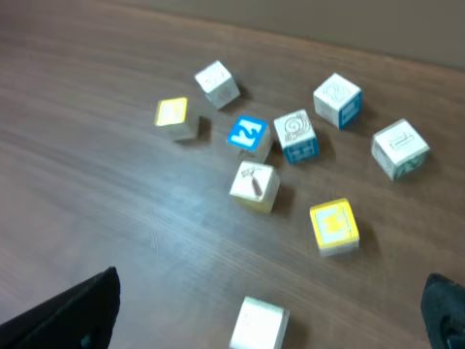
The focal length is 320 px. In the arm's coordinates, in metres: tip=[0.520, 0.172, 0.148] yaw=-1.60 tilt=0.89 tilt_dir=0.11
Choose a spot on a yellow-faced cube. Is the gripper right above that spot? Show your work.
Yellow-faced cube: pixel (333, 221)
Spot straight below the gripper: (307, 310)
Gap right in the picture ≈ 0.023 m
Gap up in the picture ≈ 0.059 m
Picture right, in the arm's axes = (cos(yaw), sin(yaw)) = (cos(-1.60), sin(-1.60)) = (-0.029, -1.000)
Picture up, in the arm's axes = (-sin(yaw), cos(yaw)) = (1.000, -0.029)
Move = gap right × picture right + gap up × picture up = 0.023 × (-0.029, -1.000) + 0.059 × (1.000, -0.029) = (0.058, -0.025) m
New position = tip + move = (0.520, 0.172) + (0.058, -0.025) = (0.578, 0.147) m
Distance to move = √(0.058² + (-0.025)²) = 0.063 m
Lined up (within 0.02 m)? 0.063 ≥ 0.02, so no
